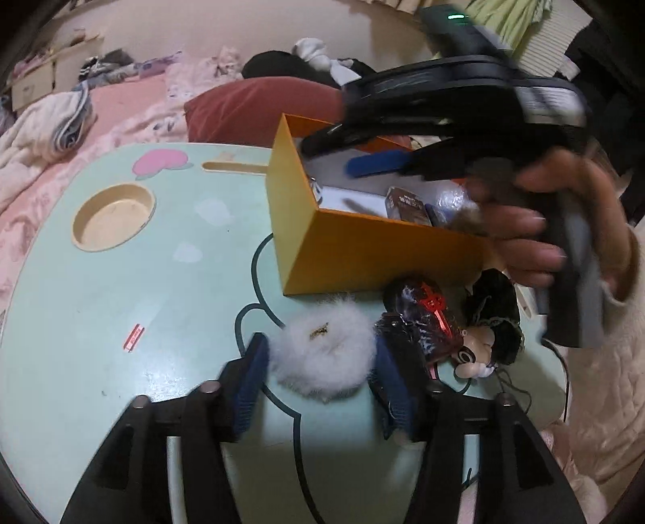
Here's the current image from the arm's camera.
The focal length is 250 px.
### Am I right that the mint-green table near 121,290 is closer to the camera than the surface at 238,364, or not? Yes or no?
No

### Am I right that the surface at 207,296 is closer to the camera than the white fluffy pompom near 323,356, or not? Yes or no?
No

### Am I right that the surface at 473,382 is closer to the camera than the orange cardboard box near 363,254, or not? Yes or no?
No

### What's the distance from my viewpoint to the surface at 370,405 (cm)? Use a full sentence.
The surface at 370,405 sits 12.7 cm from the camera.

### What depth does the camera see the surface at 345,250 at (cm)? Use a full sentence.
The surface at 345,250 lies at roughly 12.9 cm from the camera.

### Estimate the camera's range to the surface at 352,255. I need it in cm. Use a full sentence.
The surface at 352,255 is at a depth of 13.4 cm.

